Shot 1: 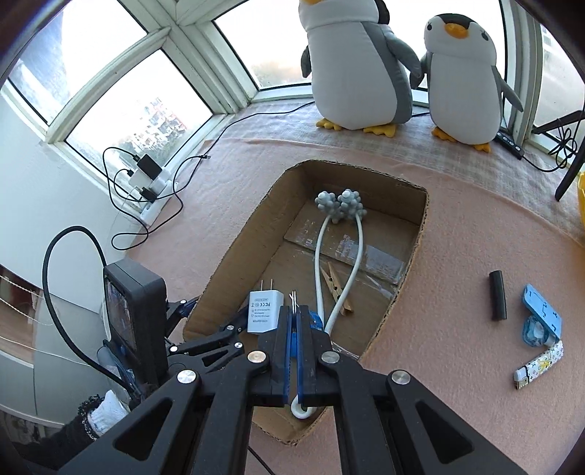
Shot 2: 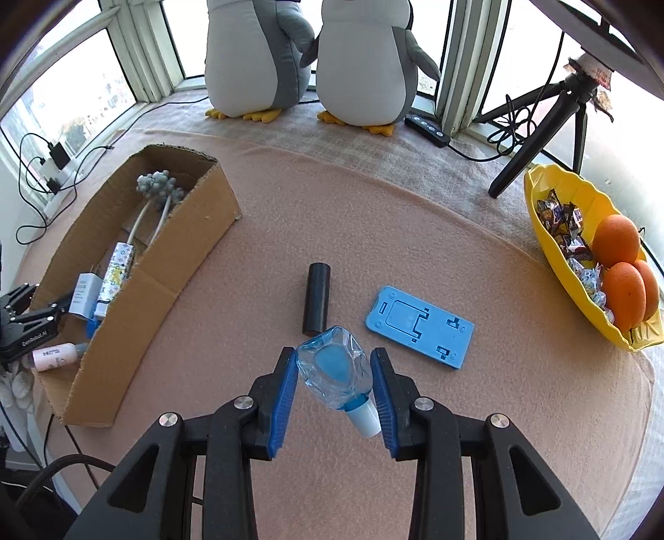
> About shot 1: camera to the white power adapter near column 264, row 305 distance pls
Estimated at 23.5 cm.
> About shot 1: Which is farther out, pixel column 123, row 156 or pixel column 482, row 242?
Pixel column 123, row 156 is the farther one.
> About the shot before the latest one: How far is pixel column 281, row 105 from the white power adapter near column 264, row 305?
Straight line: 50.6 cm.
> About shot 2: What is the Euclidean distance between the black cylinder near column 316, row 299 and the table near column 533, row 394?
Around 19.5 cm.
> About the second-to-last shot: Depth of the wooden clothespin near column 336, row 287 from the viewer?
Roughly 23.1 cm from the viewpoint.
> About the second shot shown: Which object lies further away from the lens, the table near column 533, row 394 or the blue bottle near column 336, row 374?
The table is further away.
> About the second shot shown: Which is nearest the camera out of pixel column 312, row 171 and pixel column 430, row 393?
Pixel column 430, row 393 is closer.
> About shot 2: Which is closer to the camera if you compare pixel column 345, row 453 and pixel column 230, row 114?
Pixel column 345, row 453, it seems.
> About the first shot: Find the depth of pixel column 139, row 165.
Depth: 42.9 cm.
